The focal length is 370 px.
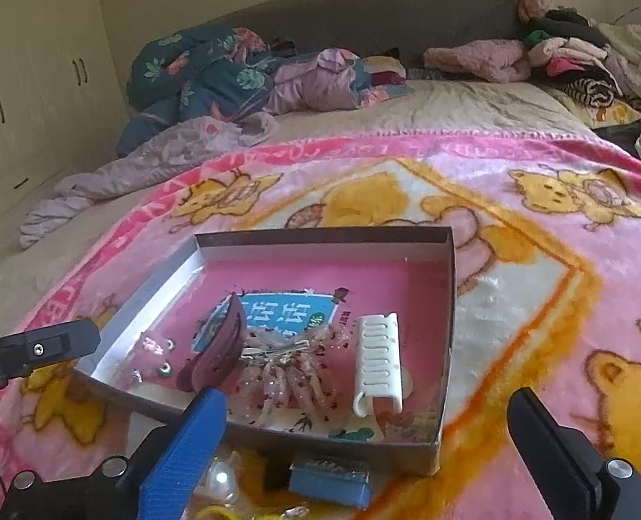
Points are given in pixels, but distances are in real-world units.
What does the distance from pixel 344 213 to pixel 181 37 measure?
1.38 meters

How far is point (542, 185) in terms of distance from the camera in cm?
45.4

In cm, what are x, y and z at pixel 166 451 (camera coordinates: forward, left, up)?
(7.7, 4.0, -4.6)

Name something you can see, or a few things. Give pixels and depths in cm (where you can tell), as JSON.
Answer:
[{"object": "blue comb clip", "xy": [331, 482], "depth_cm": 16.9}, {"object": "lacy bow clip", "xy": [287, 371], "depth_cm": 23.3}, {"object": "shallow grey box", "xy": [442, 318]}, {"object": "dark brown hair clip", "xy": [218, 354], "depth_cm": 27.1}, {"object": "pink bear-print blanket", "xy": [479, 516], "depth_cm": 14.9}]

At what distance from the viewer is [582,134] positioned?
66.2 cm

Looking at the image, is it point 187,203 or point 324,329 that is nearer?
point 324,329

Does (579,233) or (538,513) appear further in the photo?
(579,233)

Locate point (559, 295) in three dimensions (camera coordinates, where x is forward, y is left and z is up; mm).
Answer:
(268, -206, -27)

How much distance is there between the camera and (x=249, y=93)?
1248 mm

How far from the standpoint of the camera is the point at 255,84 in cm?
124.3

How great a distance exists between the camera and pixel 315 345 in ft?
0.84

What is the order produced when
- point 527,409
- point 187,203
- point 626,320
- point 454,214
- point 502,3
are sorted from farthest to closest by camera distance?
point 502,3 > point 187,203 > point 454,214 > point 626,320 > point 527,409

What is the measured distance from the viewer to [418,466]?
0.565ft

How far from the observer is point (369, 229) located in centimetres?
36.2

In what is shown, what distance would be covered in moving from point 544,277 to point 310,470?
0.26m

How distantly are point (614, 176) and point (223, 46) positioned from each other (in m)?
1.41

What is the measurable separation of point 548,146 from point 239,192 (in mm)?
582

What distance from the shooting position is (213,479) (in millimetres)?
177
